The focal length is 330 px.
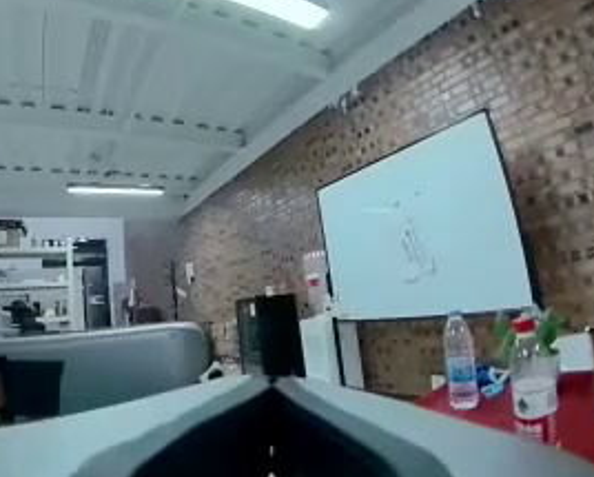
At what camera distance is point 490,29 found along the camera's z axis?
5.117 feet

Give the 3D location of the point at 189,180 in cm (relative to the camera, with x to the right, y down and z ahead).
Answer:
(-166.8, -88.7, 496.2)

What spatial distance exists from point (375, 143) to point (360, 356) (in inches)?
61.08

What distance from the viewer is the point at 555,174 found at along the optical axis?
1.402 meters

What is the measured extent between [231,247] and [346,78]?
239.5 centimetres

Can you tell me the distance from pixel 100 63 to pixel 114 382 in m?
2.916

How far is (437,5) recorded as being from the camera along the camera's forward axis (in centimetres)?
178.7

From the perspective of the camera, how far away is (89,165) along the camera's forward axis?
12.685 ft

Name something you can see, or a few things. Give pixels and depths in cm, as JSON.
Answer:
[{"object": "bottle", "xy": [537, 382], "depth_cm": 42.5}]

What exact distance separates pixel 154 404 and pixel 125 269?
236.58 inches

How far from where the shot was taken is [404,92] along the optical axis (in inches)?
81.06

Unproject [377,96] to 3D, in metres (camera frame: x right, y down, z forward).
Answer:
(0.589, -1.007, 2.240)

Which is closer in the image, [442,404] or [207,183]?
[442,404]

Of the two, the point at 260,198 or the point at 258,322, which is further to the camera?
the point at 260,198

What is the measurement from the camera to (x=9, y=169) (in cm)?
340.4

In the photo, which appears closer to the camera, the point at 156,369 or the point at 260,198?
the point at 156,369

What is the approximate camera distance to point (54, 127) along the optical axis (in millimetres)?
2588

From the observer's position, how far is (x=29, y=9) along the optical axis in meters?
1.484
